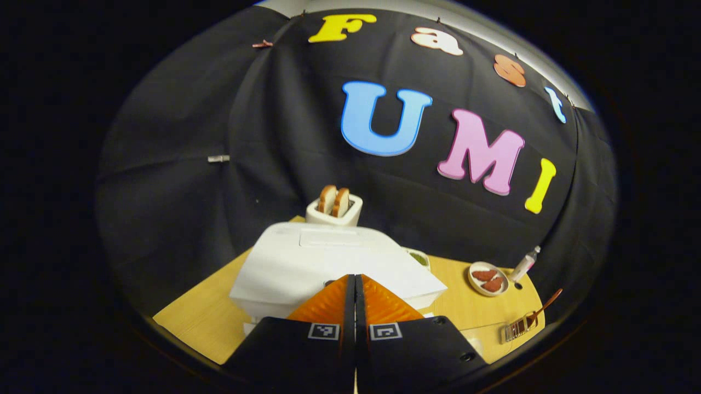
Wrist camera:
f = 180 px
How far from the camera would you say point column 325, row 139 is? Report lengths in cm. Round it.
61cm
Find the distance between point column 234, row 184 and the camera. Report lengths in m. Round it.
0.67m
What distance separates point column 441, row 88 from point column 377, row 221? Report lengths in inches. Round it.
25in
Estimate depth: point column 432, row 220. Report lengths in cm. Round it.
62cm
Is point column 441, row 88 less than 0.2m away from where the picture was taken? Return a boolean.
false
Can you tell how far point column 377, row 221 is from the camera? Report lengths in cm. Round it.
67cm
